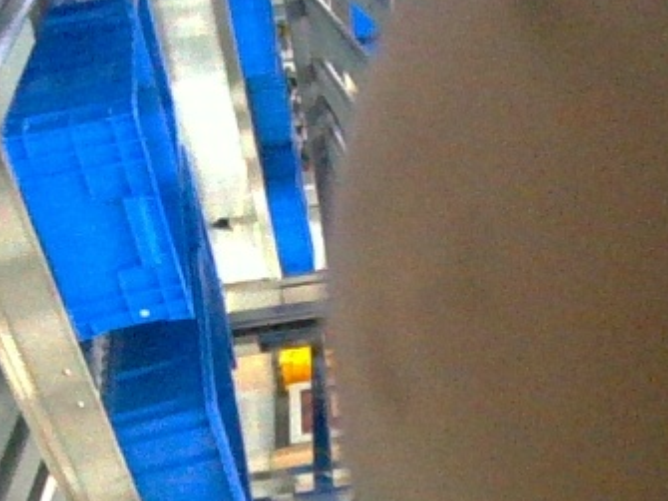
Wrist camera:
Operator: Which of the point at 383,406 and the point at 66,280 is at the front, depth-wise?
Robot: The point at 383,406.
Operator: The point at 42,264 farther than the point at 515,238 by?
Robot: 38.5 in.
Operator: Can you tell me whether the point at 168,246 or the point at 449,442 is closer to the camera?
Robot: The point at 449,442.
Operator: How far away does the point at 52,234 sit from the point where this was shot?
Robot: 41.6 in.
